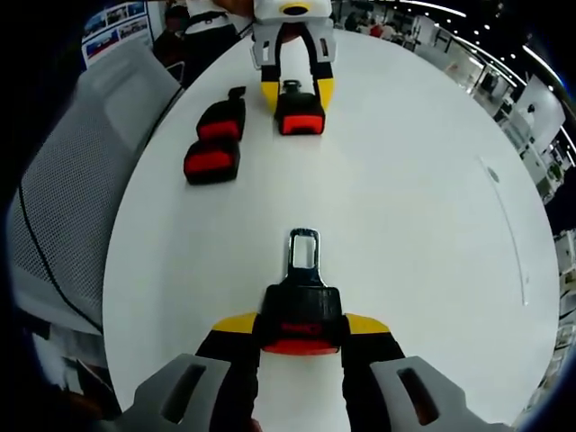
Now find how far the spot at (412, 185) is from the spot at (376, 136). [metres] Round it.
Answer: 0.08 m
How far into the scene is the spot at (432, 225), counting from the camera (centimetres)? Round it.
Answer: 17 cm
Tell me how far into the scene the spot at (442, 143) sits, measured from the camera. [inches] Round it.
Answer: 9 in
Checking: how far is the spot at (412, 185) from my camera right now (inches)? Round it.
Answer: 7 in
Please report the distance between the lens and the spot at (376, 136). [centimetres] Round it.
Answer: 22 cm
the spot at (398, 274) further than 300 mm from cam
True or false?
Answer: False
